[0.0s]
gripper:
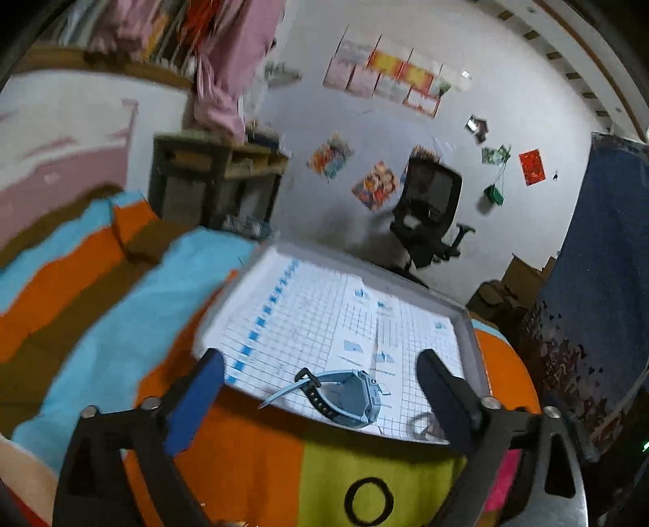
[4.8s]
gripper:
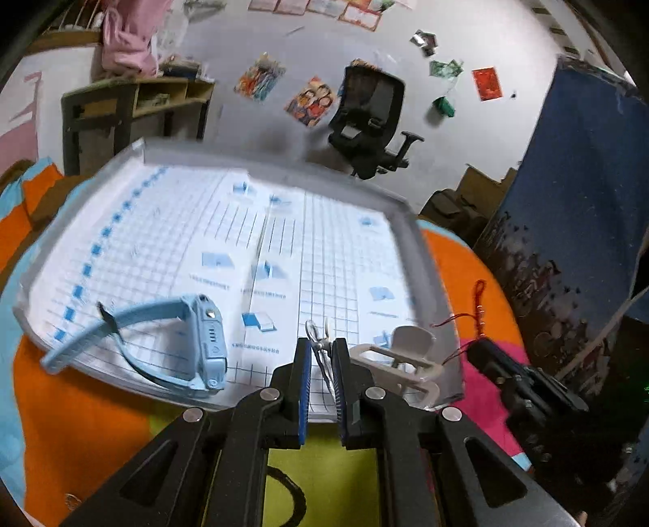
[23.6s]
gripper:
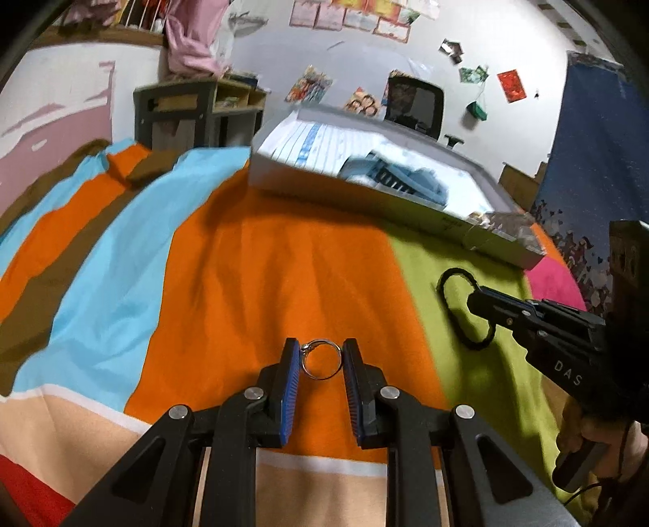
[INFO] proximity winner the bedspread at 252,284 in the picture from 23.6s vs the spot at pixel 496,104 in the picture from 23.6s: The bedspread at 252,284 in the picture from 23.6s.
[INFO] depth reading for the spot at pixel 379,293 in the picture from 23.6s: 17.5 cm.
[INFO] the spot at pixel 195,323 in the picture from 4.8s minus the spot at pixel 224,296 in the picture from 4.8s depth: -5.1 cm.
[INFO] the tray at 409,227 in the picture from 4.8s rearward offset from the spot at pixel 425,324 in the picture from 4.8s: 6.9 cm.
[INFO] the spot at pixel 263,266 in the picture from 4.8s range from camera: 19.6 cm.
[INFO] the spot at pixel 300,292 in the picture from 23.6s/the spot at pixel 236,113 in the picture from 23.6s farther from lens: The spot at pixel 236,113 in the picture from 23.6s.
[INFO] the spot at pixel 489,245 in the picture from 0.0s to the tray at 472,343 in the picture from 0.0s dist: 225.0 cm.
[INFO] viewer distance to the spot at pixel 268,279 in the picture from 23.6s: 17.4 cm.
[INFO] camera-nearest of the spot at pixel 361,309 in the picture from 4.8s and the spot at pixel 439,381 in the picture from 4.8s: The spot at pixel 439,381 in the picture from 4.8s.
